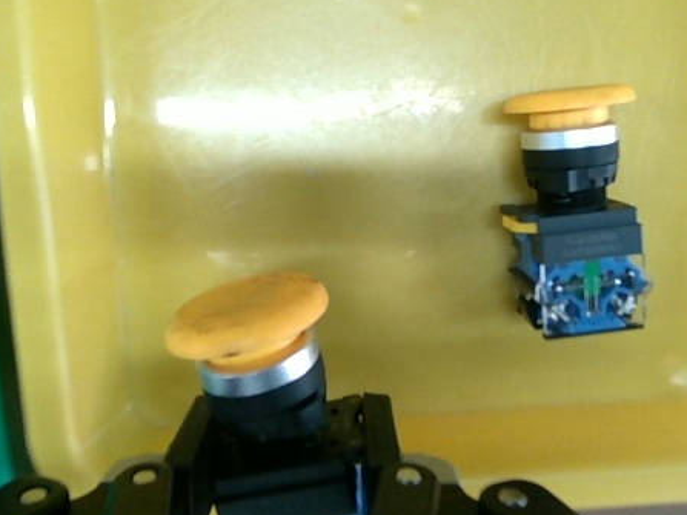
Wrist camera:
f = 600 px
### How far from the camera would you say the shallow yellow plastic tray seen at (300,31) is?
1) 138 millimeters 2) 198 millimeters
2

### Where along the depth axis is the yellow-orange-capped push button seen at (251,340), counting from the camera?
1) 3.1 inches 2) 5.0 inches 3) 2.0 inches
2

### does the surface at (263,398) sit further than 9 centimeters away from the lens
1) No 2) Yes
2

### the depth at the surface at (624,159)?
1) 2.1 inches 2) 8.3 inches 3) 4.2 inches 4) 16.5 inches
2

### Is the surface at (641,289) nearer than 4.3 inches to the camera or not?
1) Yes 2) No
2

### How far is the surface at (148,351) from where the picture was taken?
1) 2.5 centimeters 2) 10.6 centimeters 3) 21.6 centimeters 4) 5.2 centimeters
3

